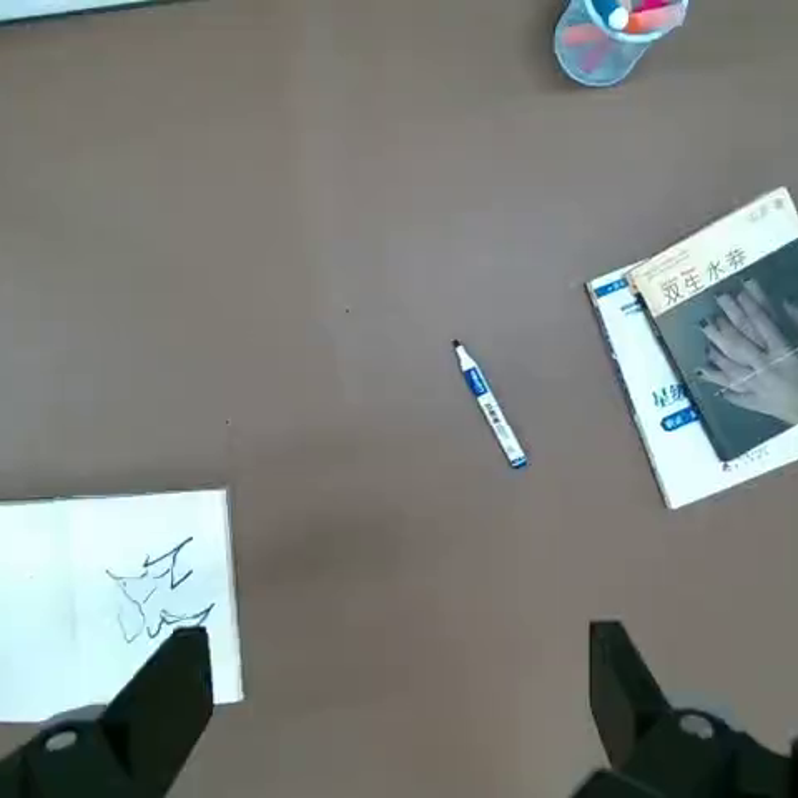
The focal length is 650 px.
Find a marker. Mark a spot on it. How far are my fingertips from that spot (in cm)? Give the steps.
Where the fingertips would meet: at (405, 627), depth ≈ 15.6 cm
Marker: at (469, 369), depth ≈ 61.4 cm
Ahead = object depth - fingertip depth = 61.4 - 15.6 = 45.8 cm
Right of the fingertips ≈ 3.6 cm
Down from the fingertips ≈ -8.5 cm
Distance = √(ahead² + right² + down²) = √(45.8² + 3.6² + (-8.5)²) = 46.7 cm
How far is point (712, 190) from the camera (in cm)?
62.3
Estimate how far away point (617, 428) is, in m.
0.633
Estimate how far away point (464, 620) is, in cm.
63.8
